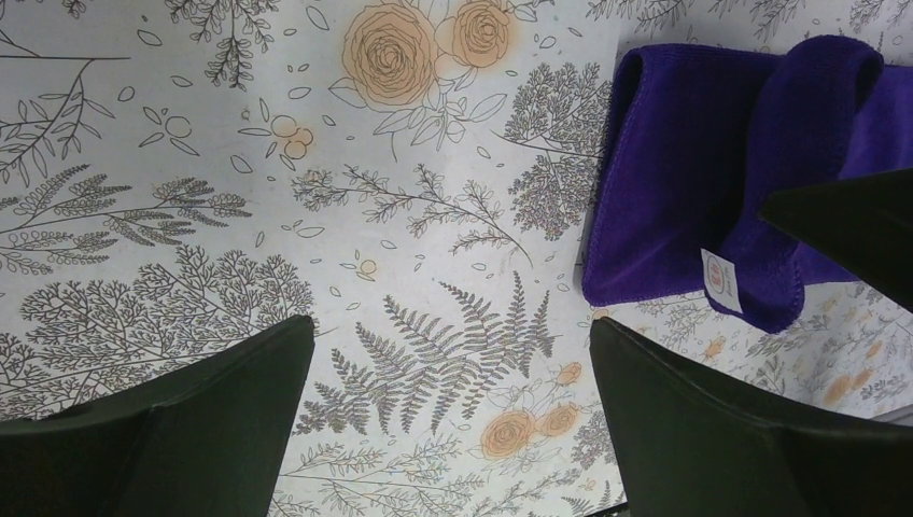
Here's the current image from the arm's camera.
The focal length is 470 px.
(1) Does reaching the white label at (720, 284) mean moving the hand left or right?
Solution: Right, no doubt.
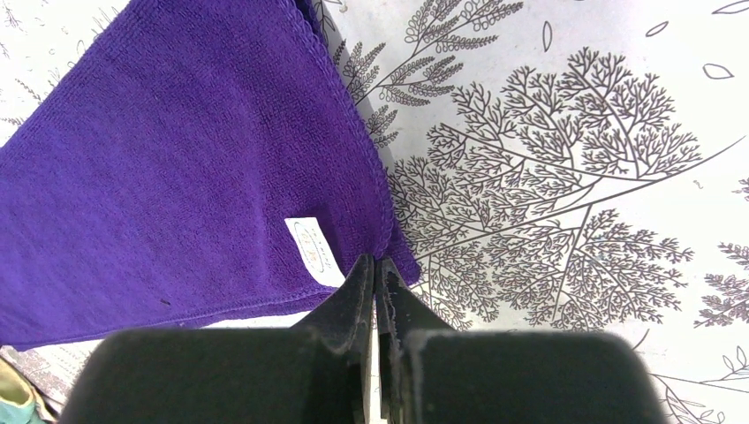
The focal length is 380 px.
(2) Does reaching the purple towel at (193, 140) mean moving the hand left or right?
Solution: Left, no doubt.
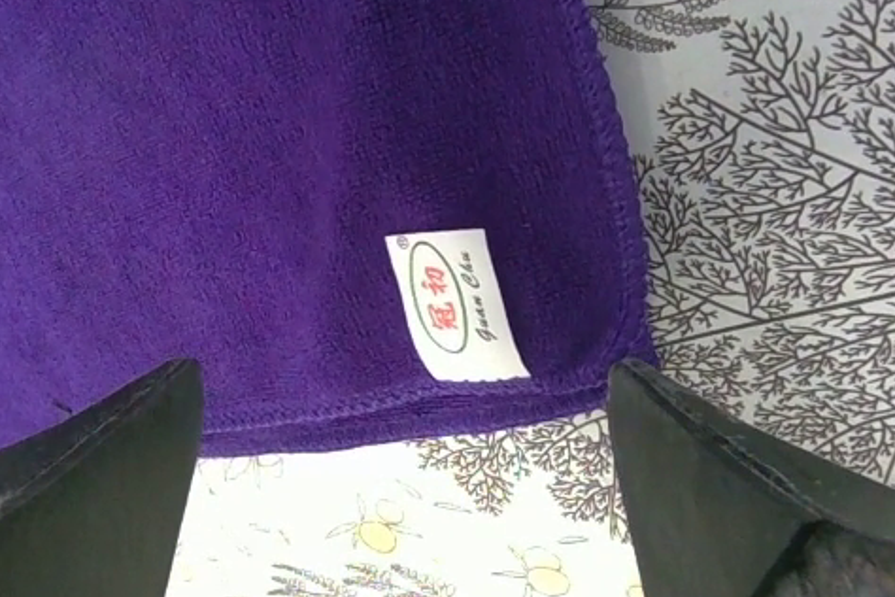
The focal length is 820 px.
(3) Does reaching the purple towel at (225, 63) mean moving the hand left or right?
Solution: Left, no doubt.
